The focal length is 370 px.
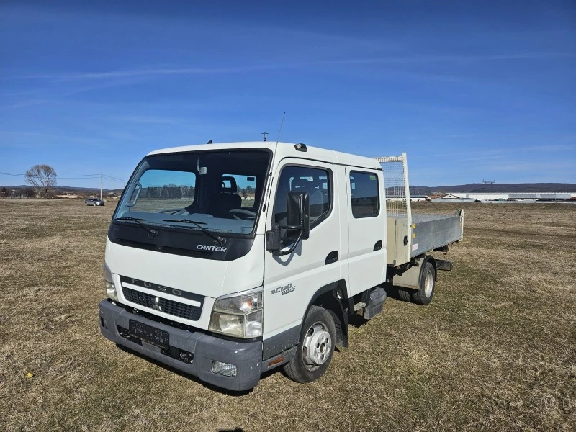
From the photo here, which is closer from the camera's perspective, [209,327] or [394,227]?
[209,327]

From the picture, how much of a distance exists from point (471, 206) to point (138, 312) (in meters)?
50.6

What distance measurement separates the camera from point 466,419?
3.43 meters

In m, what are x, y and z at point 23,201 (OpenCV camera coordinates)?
(-46.36, -2.59, 65.00)

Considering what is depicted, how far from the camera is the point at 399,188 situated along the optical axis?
230 inches

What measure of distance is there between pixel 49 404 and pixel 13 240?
1370cm

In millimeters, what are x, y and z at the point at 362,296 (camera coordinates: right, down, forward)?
(961, 1036, 4785)

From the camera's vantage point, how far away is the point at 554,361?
4543 mm

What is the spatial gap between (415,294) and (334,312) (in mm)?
3078

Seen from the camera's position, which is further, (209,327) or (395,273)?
(395,273)

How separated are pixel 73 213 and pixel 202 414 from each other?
35.3 metres

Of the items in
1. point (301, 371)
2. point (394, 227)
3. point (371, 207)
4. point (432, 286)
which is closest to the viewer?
point (301, 371)

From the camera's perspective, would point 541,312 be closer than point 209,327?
No

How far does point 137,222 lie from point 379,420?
295 cm

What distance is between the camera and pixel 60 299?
665 centimetres

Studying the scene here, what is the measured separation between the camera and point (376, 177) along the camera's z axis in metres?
4.97

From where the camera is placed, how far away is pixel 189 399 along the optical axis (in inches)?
141

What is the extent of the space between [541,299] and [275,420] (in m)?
6.34

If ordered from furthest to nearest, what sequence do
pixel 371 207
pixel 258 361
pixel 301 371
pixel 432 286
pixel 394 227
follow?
pixel 432 286
pixel 394 227
pixel 371 207
pixel 301 371
pixel 258 361

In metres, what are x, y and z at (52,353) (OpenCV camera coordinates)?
(-2.86, 1.68, 4.51)

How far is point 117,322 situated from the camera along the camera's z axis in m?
3.65

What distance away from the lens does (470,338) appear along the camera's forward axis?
5.25m

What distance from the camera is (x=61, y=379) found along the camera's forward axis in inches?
155
